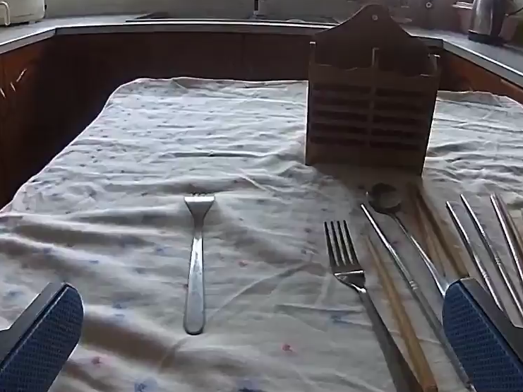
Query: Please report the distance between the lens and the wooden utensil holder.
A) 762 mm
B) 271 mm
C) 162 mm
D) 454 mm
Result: D
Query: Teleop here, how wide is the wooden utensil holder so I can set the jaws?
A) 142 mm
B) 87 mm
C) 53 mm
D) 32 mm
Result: A
